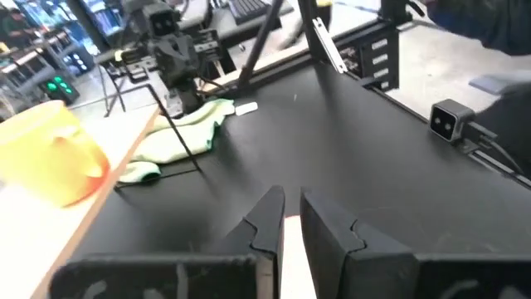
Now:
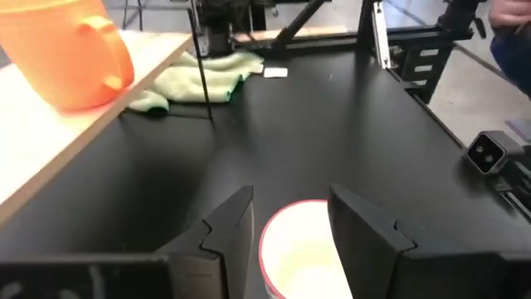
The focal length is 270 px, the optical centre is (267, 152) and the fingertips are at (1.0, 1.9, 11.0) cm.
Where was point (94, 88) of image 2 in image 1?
[82, 182]
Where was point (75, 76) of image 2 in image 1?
[63, 178]
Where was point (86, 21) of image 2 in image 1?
[59, 133]
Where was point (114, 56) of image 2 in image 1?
[86, 154]
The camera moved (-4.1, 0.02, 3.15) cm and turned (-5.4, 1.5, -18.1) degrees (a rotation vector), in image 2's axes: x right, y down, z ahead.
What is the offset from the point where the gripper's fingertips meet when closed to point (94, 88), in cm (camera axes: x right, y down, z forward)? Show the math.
Match in image 1: (82, 182)
Lens distortion: small, but the parallax is too slight for a reliable depth
Depth by eye ≈ 24.3 cm
Right of the camera ≈ -15.8 cm
Down from the camera ≈ -5.8 cm
From the fingertips = (right, down, depth) - fingertips = (-15.8, -5.8, 24.3) - (1.0, 1.9, 11.0) = (-16.8, -7.7, 13.3) cm
Would closing now pinch that exact spot? no
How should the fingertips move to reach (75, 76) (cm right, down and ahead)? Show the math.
Match in image 1: (63, 178)
Lens distortion: small, but the parallax is too slight for a reliable depth
Depth by eye ≈ 23.0 cm
Right of the camera ≈ -16.6 cm
Down from the camera ≈ -6.5 cm
From the fingertips = (right, down, depth) - fingertips = (-16.6, -6.5, 23.0) - (1.0, 1.9, 11.0) = (-17.6, -8.4, 12.0) cm
Would closing now pinch that exact spot? no
